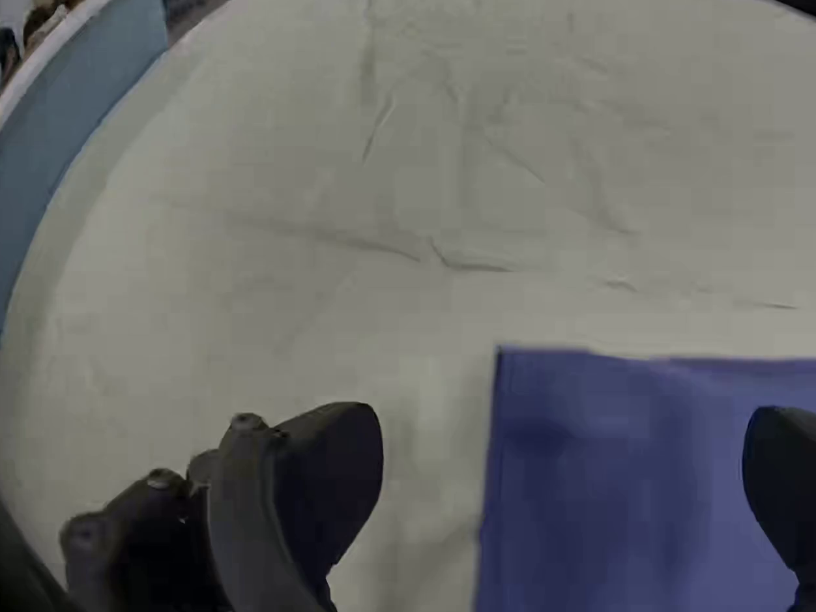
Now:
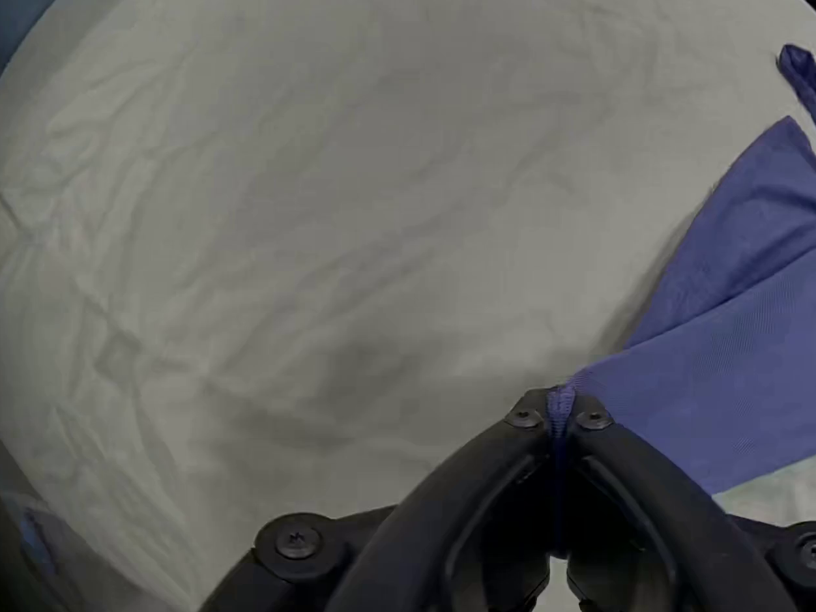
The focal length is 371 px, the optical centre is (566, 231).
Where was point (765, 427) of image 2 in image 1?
out of view
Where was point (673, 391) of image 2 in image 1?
out of view
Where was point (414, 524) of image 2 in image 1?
on the gripper
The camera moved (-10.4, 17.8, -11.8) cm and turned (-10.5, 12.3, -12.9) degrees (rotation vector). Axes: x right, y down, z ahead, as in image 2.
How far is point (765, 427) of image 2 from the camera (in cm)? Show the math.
Same point in image 1: out of view, so can't triangulate
Depth ≈ 18.1 cm
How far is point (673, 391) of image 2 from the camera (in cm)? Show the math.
Same point in image 1: out of view, so can't triangulate
Depth ≈ 16.7 cm
